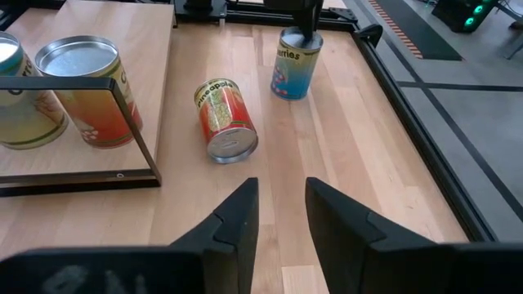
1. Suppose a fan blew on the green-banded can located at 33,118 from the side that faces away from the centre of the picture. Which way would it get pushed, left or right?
right
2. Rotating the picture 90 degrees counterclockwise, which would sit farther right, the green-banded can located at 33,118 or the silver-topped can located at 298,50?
the green-banded can
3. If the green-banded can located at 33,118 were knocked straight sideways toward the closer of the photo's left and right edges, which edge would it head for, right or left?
left
